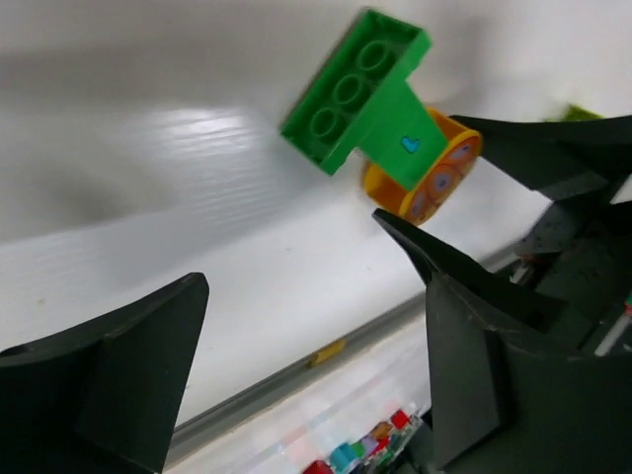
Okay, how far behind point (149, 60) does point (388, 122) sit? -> 3.8 cm
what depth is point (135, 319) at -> 9.3 cm
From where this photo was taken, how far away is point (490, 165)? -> 33.7 cm
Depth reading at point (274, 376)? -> 32.7 cm
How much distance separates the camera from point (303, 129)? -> 16.4 cm
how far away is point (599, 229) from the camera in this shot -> 17.6 cm
